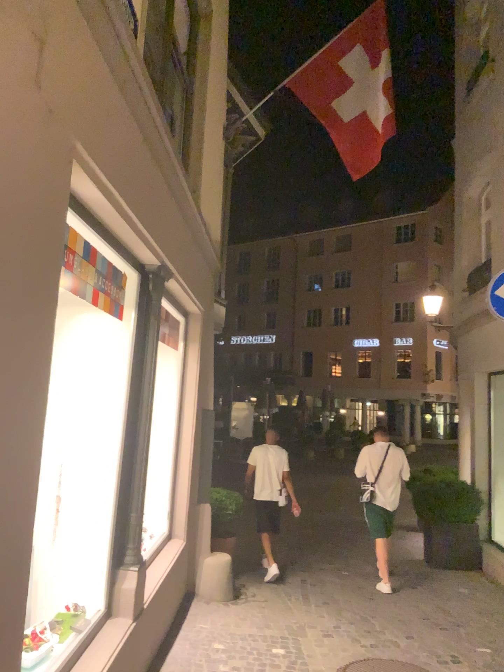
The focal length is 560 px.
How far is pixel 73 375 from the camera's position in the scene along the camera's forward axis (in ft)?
12.0

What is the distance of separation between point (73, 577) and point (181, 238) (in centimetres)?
240

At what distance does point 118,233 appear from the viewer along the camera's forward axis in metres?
2.98

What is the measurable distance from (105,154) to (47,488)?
216cm

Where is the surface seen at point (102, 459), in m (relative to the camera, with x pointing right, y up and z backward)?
(-0.95, -0.83, -3.57)

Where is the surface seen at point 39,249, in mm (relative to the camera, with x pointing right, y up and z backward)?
(-666, 250, -1768)

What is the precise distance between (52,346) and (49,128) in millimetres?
2091

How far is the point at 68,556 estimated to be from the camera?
11.5ft

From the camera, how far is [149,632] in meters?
3.93

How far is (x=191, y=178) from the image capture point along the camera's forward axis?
172 inches

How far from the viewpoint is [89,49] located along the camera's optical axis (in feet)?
6.82

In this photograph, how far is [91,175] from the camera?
229 centimetres

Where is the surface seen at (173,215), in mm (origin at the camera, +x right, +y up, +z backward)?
(-526, 768, -3801)

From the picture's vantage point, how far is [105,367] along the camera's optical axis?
3.63 meters

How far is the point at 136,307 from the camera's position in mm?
3783

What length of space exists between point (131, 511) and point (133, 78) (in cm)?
259
